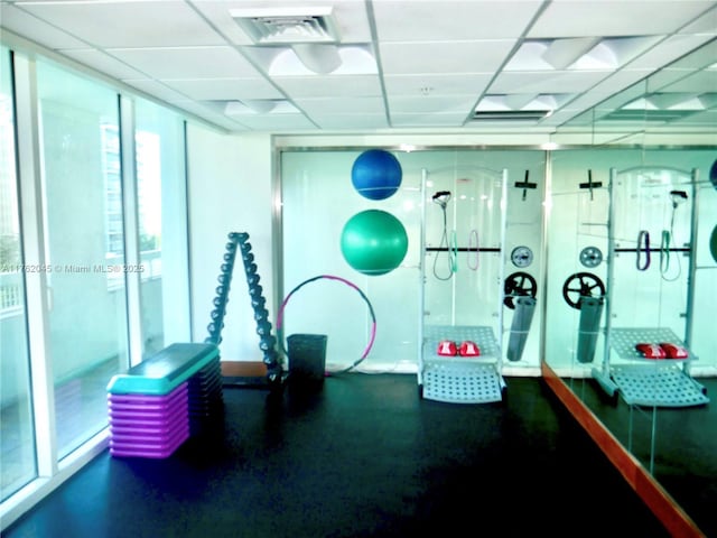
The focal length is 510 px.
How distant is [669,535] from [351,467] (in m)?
1.90

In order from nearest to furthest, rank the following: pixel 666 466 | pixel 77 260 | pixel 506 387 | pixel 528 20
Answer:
1. pixel 528 20
2. pixel 666 466
3. pixel 77 260
4. pixel 506 387

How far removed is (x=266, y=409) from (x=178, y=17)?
11.0ft

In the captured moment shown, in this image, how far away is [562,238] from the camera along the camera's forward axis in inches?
209

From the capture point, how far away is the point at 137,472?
3516 millimetres

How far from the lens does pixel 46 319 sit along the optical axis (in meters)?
3.12

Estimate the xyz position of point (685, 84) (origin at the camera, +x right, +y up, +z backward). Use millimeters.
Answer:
(1870, 1056, -2939)

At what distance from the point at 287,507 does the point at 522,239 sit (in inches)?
146

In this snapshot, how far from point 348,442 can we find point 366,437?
0.16m

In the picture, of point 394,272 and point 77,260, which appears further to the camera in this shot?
point 394,272

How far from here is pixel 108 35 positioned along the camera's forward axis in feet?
8.39

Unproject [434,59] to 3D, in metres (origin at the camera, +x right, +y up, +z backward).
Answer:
(0.43, 1.19, -2.92)

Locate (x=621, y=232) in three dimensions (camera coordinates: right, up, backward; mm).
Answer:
(1965, 272, -3838)

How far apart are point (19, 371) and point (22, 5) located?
2.07m

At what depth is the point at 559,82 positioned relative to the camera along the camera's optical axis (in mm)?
3420

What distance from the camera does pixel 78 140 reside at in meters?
3.75

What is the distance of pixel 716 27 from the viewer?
2.43 metres

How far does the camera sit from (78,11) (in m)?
2.25

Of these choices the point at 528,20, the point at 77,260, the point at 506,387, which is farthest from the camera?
the point at 506,387

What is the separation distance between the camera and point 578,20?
2.36 m

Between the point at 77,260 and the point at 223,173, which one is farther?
the point at 223,173

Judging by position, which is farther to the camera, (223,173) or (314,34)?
(223,173)

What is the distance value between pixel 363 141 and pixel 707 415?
12.7 feet
